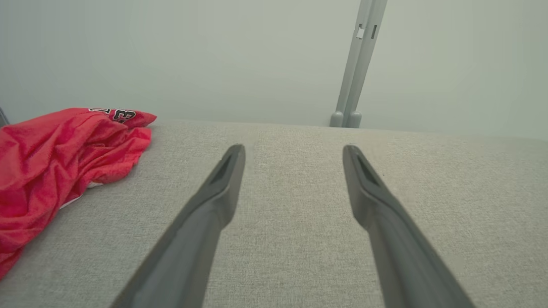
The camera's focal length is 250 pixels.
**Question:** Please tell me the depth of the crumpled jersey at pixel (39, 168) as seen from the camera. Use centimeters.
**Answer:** 22.1 centimeters

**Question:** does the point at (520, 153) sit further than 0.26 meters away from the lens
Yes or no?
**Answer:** yes

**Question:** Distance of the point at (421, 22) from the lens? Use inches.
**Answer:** 23.9 inches

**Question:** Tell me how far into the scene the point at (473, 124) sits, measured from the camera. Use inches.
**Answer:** 32.2 inches

